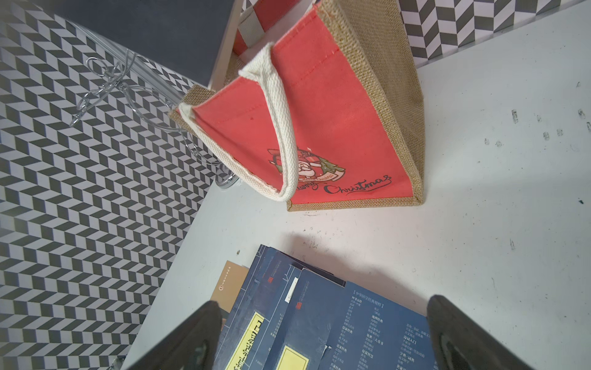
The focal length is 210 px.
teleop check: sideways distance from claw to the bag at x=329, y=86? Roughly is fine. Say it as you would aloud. right: two centimetres
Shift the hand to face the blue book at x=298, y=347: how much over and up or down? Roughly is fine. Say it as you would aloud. left: one centimetre, down: sixteen centimetres
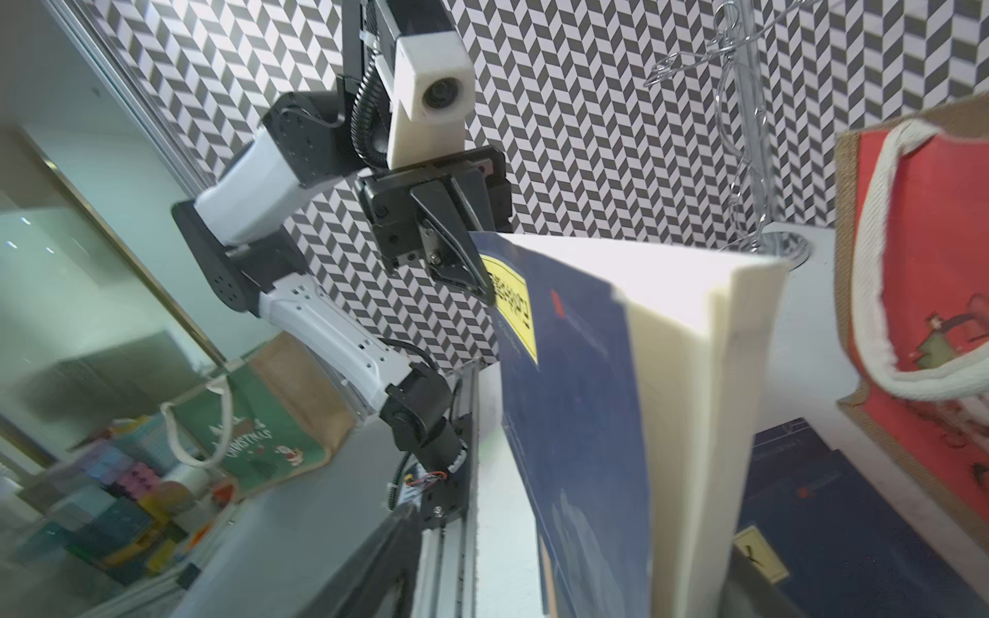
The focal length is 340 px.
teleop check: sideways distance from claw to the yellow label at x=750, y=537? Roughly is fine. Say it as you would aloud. right: sixteen centimetres
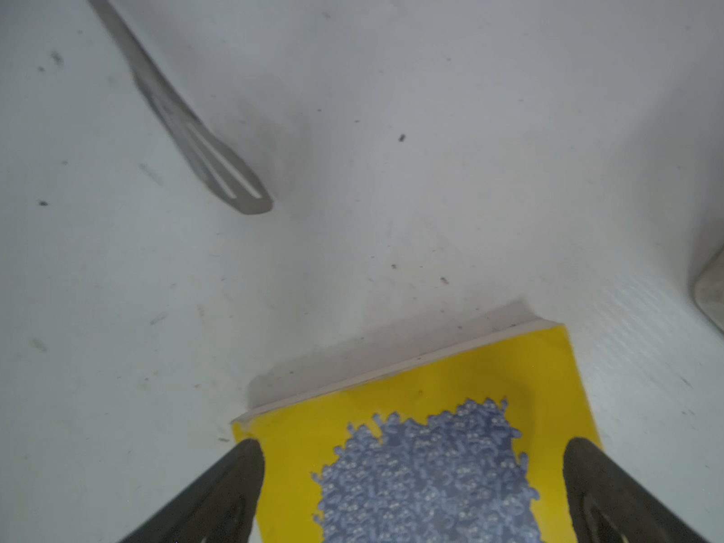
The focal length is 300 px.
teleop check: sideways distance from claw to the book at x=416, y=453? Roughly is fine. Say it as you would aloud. right: one centimetre
